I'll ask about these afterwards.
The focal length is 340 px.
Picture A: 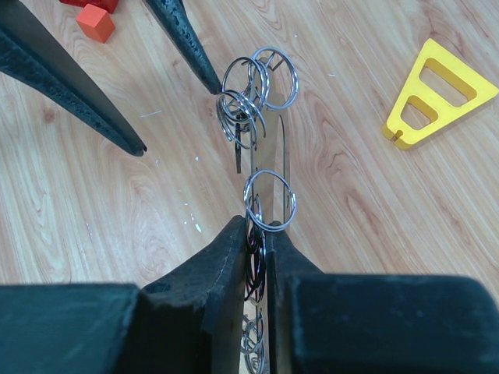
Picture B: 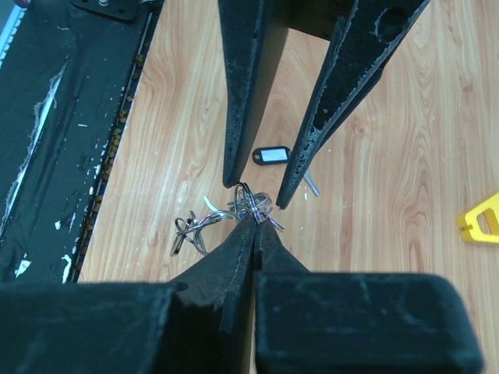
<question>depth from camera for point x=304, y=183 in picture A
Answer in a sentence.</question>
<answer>Measured from the camera, point x=304, y=183 in picture A is 33.2 cm away.</answer>
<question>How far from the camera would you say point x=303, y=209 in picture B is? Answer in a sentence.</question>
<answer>Point x=303, y=209 in picture B lies at roughly 38.3 cm from the camera.</answer>
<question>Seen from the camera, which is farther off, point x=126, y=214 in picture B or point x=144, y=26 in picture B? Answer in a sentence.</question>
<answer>Seen from the camera, of point x=126, y=214 in picture B and point x=144, y=26 in picture B the further one is point x=144, y=26 in picture B.</answer>
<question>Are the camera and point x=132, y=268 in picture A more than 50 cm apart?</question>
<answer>no</answer>
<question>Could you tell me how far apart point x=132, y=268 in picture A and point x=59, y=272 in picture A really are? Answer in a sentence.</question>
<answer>Measured point to point, point x=132, y=268 in picture A and point x=59, y=272 in picture A are 6.5 cm apart.</answer>
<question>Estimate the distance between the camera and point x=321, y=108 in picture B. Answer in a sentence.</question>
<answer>Point x=321, y=108 in picture B is at a depth of 10.7 cm.</answer>
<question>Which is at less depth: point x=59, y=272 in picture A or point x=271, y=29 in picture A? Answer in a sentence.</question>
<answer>In the comparison between point x=59, y=272 in picture A and point x=271, y=29 in picture A, the closer to the camera is point x=59, y=272 in picture A.</answer>
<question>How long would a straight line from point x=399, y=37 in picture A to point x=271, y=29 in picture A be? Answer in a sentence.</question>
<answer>The Euclidean distance from point x=399, y=37 in picture A to point x=271, y=29 in picture A measures 15.0 cm.</answer>
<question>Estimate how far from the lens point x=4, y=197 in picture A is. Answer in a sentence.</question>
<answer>The range from the camera to point x=4, y=197 in picture A is 33.4 cm.</answer>
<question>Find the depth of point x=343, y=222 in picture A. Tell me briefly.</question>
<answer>The depth of point x=343, y=222 in picture A is 32.0 cm.</answer>
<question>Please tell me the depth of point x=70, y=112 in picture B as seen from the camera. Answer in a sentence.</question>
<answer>Point x=70, y=112 in picture B lies at roughly 35.8 cm from the camera.</answer>
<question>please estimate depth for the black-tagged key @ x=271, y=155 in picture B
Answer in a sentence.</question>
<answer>The camera sees the black-tagged key @ x=271, y=155 in picture B at a depth of 38.9 cm.</answer>
